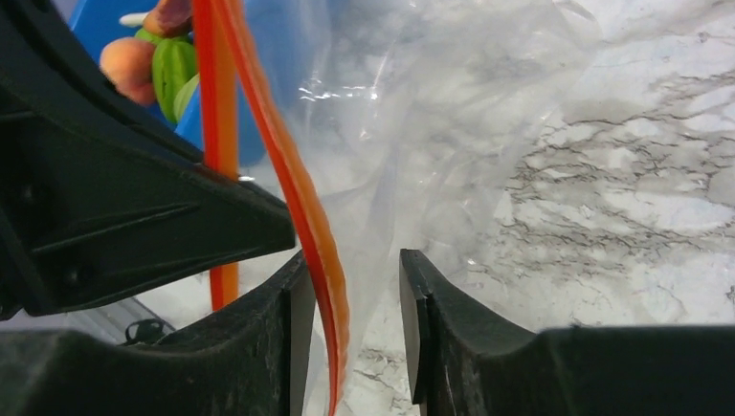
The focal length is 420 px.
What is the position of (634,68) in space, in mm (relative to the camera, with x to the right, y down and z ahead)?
(200, -105, 302)

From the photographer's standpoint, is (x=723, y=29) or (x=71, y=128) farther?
(x=723, y=29)

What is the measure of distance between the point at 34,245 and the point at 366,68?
1.170 ft

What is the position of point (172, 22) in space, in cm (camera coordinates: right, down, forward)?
(-21.3, -20.3, 45.4)

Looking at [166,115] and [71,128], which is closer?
[71,128]

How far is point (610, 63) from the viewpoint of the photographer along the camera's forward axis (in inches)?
12.26

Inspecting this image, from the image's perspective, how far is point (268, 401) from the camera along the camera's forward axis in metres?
0.083

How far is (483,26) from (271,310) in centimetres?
35.9

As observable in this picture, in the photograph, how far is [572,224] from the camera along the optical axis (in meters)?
0.309

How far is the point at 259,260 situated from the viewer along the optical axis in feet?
1.540

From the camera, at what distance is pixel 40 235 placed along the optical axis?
12.9cm

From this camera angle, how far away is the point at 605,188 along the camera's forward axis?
0.302m

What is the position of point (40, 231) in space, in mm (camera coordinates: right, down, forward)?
(-100, 7, 129)

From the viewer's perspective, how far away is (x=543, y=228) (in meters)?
0.320

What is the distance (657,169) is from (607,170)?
3.1cm

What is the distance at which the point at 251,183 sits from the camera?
152mm

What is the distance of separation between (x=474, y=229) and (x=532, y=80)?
0.435 feet

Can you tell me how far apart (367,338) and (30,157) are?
31.0 centimetres

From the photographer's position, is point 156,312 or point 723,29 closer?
point 723,29

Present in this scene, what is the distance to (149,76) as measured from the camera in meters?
0.488

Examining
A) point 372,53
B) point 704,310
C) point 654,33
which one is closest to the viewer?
point 704,310

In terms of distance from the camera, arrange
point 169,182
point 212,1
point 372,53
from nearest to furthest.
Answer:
point 212,1 → point 169,182 → point 372,53

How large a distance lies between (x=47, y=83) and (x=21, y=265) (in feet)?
0.178
